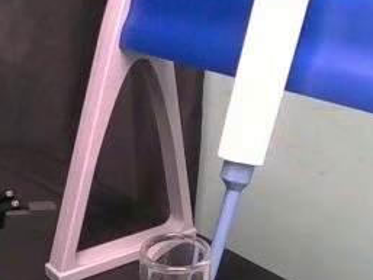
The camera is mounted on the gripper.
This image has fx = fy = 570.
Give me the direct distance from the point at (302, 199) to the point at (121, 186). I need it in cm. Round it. Approximately 29 cm
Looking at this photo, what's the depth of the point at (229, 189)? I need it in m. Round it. Approximately 0.35 m
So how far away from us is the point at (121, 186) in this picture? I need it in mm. Approximately 950 mm
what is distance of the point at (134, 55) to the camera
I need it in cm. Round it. Approximately 47 cm
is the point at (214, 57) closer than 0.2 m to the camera Nope
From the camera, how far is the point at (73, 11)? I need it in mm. Approximately 784 mm
